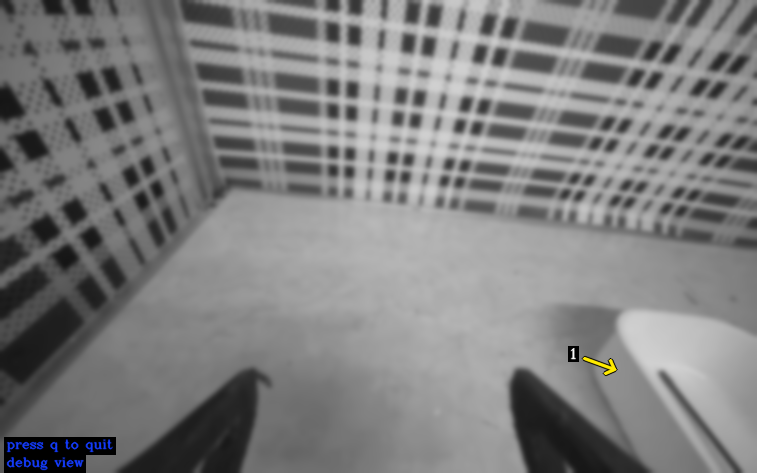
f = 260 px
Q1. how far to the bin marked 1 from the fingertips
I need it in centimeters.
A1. about 30.0 cm

